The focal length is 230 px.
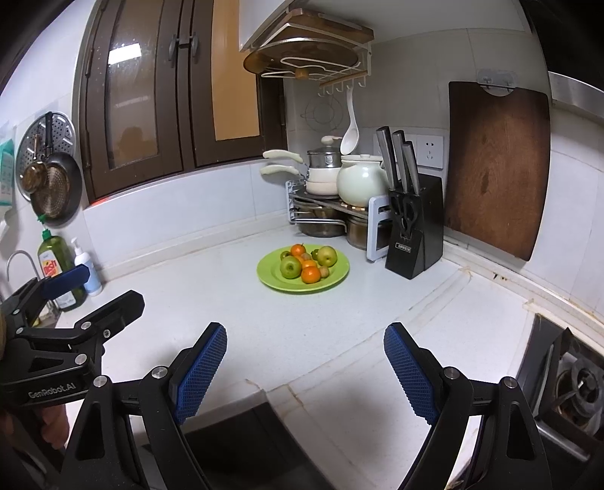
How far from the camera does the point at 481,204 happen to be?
42.4 cm

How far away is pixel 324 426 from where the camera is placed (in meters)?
0.232

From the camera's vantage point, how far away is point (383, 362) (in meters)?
0.315

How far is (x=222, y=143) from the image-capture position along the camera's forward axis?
702mm

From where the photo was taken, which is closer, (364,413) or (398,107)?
(364,413)

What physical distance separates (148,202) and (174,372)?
708 millimetres

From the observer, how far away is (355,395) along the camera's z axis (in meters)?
0.269

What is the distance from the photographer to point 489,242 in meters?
0.434

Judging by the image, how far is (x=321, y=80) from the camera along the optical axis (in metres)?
0.624

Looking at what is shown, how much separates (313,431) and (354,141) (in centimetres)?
68.0

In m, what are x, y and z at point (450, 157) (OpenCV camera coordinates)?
(0.359, -0.252, 0.454)

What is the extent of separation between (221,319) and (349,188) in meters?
0.421

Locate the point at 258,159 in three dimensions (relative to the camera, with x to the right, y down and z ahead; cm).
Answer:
(-17.4, -37.4, 80.2)

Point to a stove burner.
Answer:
(577, 380)

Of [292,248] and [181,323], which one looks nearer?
[181,323]

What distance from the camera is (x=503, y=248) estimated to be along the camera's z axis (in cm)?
40.1

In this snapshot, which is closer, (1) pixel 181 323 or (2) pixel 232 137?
(1) pixel 181 323

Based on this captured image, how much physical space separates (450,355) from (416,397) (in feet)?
1.029
